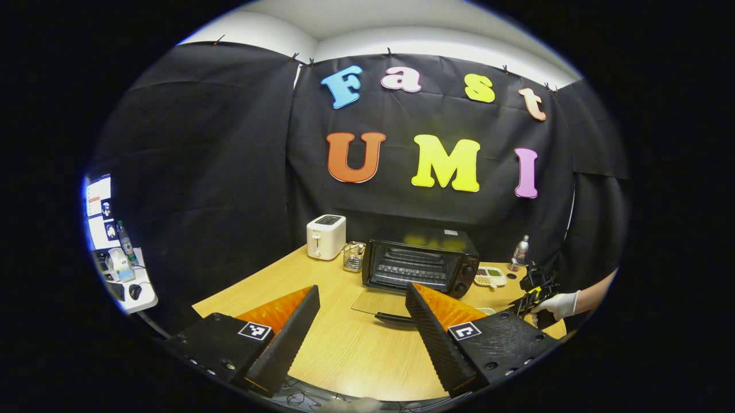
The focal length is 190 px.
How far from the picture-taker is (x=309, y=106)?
2.750 feet

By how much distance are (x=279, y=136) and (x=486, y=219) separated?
1.122 m

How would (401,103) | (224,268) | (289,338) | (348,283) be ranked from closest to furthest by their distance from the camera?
1. (289,338)
2. (348,283)
3. (224,268)
4. (401,103)

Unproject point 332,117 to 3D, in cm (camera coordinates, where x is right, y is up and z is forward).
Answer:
(-18.9, 58.6, 87.8)

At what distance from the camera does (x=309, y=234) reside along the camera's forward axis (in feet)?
2.249

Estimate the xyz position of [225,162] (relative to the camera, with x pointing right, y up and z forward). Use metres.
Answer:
(-0.600, 0.238, 0.580)

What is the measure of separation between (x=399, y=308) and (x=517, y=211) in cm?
76.6

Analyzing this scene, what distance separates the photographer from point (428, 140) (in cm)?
77.7

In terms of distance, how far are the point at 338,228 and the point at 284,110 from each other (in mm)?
750

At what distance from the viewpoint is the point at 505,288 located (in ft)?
1.514

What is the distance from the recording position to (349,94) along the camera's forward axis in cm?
83.2

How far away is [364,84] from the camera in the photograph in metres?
0.807

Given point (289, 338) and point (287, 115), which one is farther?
point (287, 115)

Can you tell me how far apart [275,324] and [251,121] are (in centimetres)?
90.6

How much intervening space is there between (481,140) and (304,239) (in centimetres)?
114.8

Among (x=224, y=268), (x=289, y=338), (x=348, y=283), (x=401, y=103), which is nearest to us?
(x=289, y=338)

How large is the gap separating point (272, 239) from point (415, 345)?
87.1cm

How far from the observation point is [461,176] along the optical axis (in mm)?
758

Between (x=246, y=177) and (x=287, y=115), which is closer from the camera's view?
(x=246, y=177)

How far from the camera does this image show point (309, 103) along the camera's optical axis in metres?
0.835

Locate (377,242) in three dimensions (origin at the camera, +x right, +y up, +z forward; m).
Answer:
(0.029, -0.096, 0.498)

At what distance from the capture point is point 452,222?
31.20 inches
